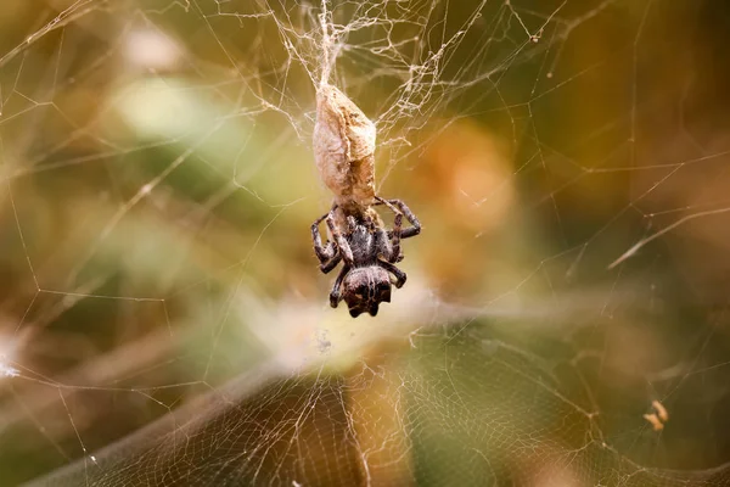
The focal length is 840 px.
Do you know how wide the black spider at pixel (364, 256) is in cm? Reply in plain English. I'd estimate 1.2 cm.
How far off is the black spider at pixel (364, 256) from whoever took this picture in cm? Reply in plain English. 8.3 cm, roughly.
